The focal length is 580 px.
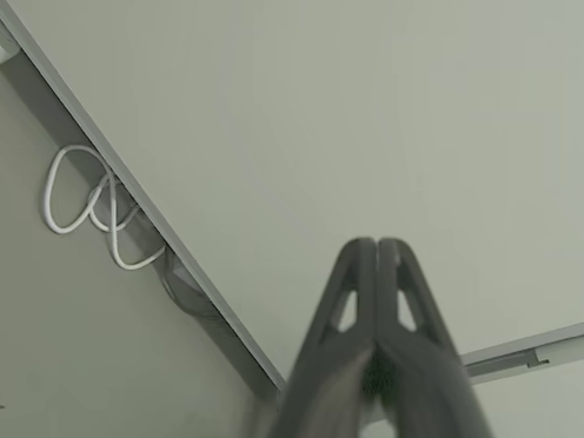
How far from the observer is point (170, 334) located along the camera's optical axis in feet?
3.012

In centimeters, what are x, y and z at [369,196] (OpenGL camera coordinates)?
(10.6, 3.1, -77.7)

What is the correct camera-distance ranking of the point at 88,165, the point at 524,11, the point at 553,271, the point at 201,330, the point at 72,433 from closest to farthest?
the point at 524,11 → the point at 72,433 → the point at 553,271 → the point at 88,165 → the point at 201,330

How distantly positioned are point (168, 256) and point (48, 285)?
0.224 m

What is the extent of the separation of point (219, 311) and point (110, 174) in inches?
10.34

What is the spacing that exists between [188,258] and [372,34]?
42.8cm

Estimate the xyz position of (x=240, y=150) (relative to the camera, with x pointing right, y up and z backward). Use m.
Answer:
(-0.064, 0.090, -0.775)

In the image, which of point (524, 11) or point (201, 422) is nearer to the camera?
point (524, 11)

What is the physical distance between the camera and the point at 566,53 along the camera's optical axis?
62.5cm

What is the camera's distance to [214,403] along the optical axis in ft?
3.131

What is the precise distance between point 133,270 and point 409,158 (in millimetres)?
436

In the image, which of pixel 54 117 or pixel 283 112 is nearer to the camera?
pixel 283 112

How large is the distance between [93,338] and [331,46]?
474mm

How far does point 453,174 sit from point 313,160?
18.5cm

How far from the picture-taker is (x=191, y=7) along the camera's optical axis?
688 mm

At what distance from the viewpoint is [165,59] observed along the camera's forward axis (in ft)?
2.388

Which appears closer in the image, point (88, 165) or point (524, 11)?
point (524, 11)

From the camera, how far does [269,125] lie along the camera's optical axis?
29.47 inches

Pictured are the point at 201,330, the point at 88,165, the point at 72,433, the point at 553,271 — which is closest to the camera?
the point at 72,433

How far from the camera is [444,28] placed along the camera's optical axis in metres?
0.641

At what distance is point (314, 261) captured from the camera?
0.853 meters

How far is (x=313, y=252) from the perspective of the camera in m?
0.846

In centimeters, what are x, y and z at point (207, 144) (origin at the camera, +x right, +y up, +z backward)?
(-10.6, 9.8, -78.1)
